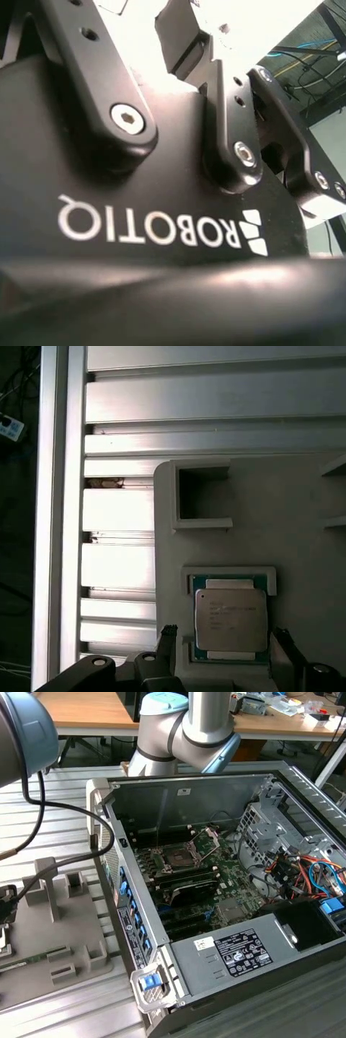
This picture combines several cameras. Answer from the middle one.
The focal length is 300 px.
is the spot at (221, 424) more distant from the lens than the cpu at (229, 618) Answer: yes
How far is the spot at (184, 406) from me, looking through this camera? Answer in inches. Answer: 8.3 in
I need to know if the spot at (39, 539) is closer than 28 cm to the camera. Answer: yes
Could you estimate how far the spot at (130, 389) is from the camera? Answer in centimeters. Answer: 21.5 cm
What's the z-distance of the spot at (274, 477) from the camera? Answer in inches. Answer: 7.7 in
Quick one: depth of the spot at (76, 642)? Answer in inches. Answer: 8.1 in
